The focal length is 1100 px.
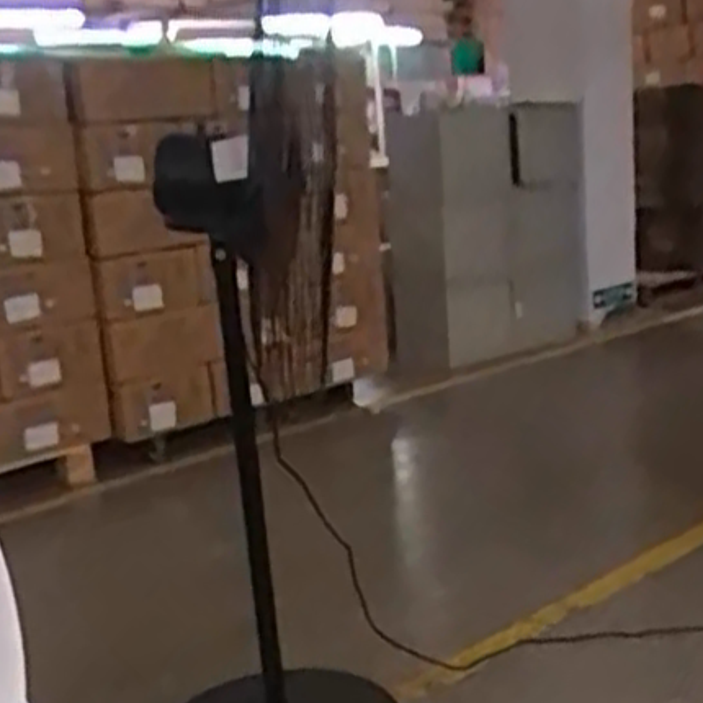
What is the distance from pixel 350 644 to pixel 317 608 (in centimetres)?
9.1

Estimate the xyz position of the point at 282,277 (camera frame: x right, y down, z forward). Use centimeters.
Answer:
(-10.8, -11.6, 171.7)

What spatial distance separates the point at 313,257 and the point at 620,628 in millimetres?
1270

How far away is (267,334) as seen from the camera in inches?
68.96

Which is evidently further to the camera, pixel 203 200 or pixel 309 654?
pixel 309 654

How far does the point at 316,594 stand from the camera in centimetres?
203.1

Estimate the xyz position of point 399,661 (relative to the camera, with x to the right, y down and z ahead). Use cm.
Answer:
(9.0, 57.6, 201.3)

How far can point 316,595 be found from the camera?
203.4 centimetres

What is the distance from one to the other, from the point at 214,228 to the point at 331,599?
2.402ft

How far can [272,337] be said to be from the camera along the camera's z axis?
1755 mm

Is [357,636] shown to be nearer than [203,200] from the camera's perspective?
No

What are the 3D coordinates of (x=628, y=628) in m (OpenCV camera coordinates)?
(0.624, 0.623, 2.437)

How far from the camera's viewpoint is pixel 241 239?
172.6 centimetres

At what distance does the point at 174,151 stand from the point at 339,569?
0.793 m

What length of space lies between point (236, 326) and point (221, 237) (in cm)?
14.2

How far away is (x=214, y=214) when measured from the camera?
176.0 centimetres

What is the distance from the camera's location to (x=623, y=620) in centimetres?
244.8

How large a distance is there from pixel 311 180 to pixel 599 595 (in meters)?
1.348

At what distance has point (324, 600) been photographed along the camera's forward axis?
6.665 feet

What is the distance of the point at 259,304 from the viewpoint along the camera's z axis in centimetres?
172.8
